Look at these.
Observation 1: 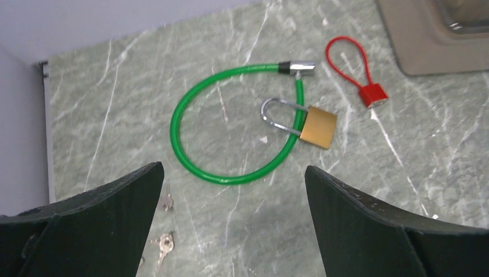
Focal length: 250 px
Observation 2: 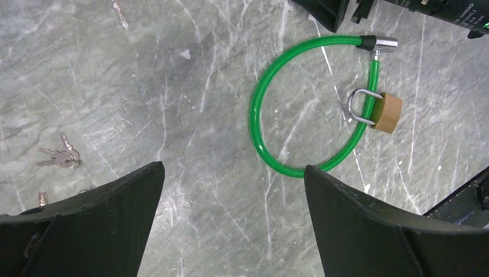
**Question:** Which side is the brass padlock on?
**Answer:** right

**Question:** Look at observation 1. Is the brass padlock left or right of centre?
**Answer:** right

